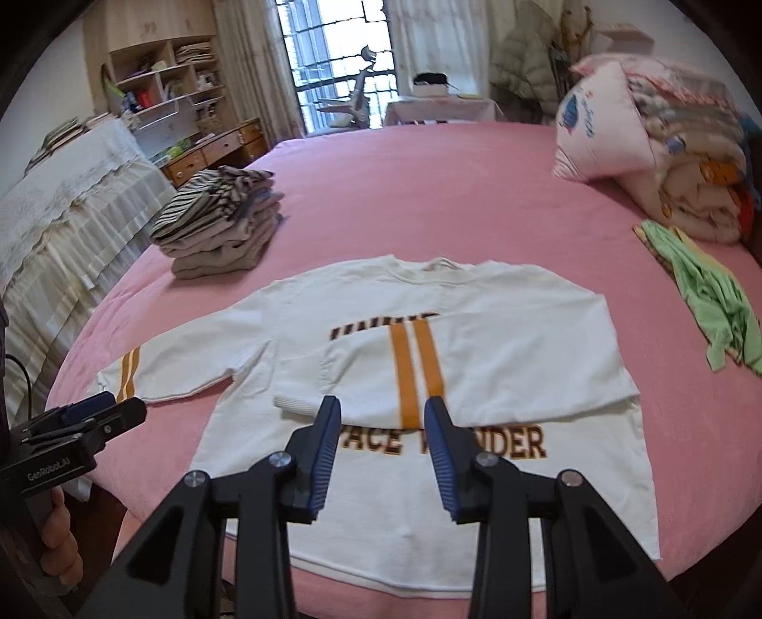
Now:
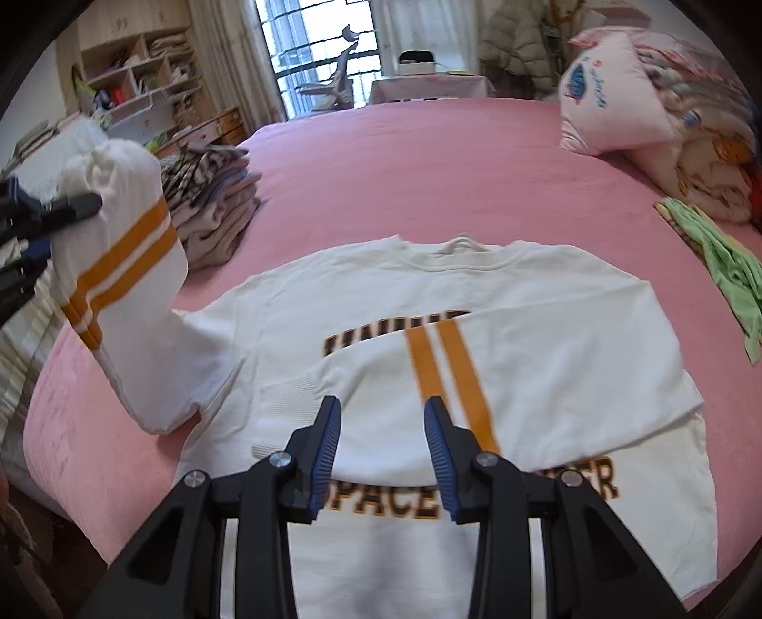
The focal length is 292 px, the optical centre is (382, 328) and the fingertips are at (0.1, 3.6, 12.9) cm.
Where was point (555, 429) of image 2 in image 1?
[493, 400]
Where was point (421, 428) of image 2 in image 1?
[394, 391]
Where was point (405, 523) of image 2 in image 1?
[376, 455]
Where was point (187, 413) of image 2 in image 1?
[222, 376]
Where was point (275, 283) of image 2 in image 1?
[294, 287]
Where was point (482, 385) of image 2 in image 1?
[441, 365]
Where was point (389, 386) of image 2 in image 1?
[375, 363]
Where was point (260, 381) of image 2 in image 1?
[281, 356]
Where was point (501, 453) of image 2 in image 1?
[448, 411]
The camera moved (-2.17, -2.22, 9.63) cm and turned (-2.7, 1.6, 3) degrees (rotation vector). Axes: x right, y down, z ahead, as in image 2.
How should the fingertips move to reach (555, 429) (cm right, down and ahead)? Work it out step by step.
Same point in image 1: (493, 400)
Lens distortion: too large to triangulate
Depth ≈ 18.4 cm
Right of the camera ≈ 13.1 cm
Down from the camera ≈ 7.7 cm
From the fingertips = (right, down, depth) − fingertips = (13.1, 7.7, 18.4) − (0.1, 3.6, 12.9) = (13.0, 4.1, 5.5) cm
If I closed now, would that point be between the fingertips? no
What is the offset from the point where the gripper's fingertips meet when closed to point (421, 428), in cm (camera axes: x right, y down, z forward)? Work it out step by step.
Same point in image 1: (394, 391)
Lens distortion: small
Without the rotation = (394, 391) rotated by (2.7, -1.6, -3) degrees = (389, 376)
Shift in y = 376 − 428 = -52 px
Pixels from centre = 376 − 328 = 48 px
Depth = (focal length × move down − pixels from centre × move ahead) ÷ shift = (292 × (-2.22) − 48 × 9.63) ÷ (-52) = (-648.24 − 462.24) ÷ (-52) = -1110.48 ÷ (-52) = 21.4 cm
Right of the camera ≈ 3.0 cm
Down from the camera ≈ 7.7 cm
From the fingertips = (right, down, depth) − fingertips = (3.0, 7.7, 21.4) − (0.1, 3.6, 12.9) = (2.9, 4.1, 8.5) cm
If I closed now, would that point be between the fingertips? no
